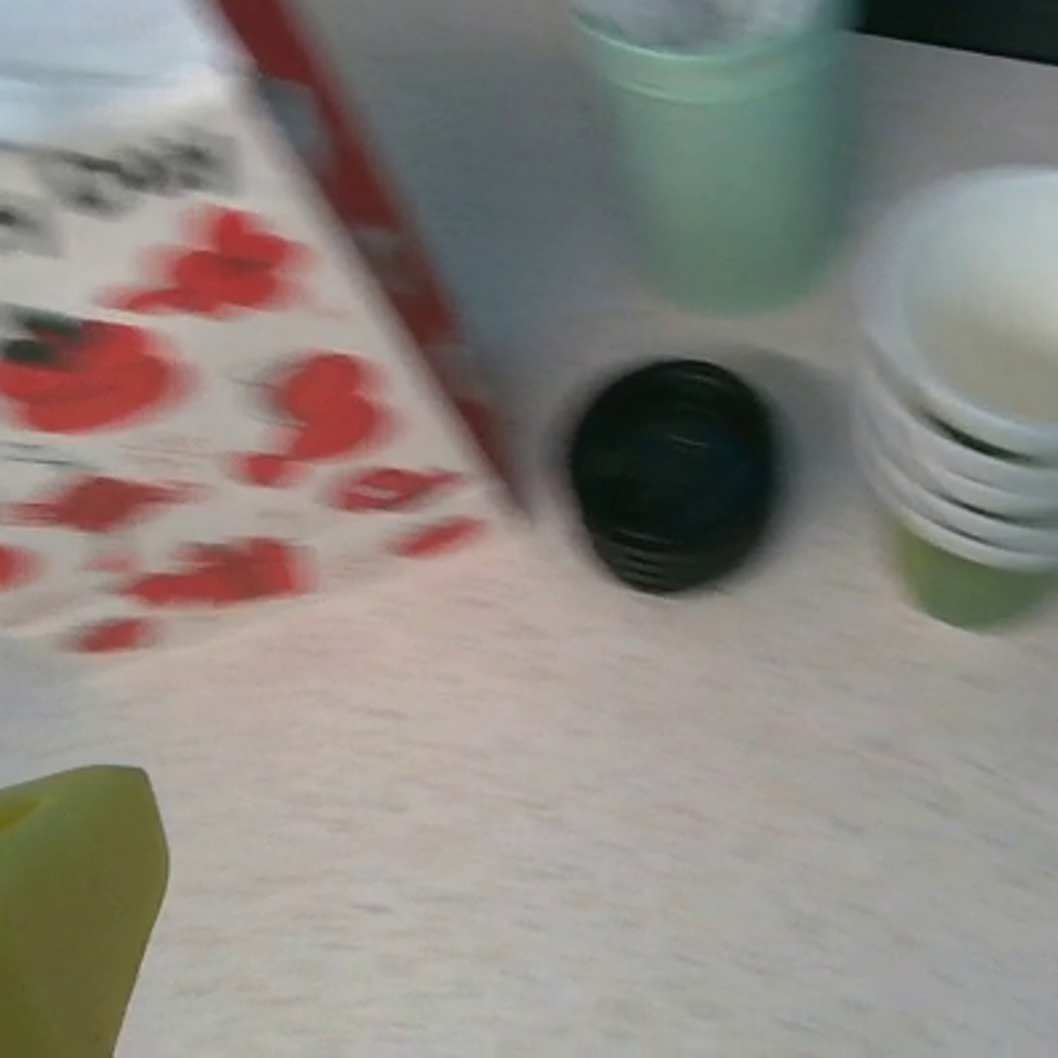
> In this photo, with respect to the red-and-white gift bag near [121, 379], does the pale green cup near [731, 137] appear left or right?
Right.
> width of the round black lid more than 14 centimeters?
No.
> Judging by the photo, is the red-and-white gift bag near [121, 379] more to the left or more to the right than the round black lid?
Left.
> Which way, up or down in the image, would the round black lid have to slide to end up at the pale green cup?
Up.
> Say whether the pale green cup appears up or down from the red-and-white gift bag near [121, 379] in the image.
Up.
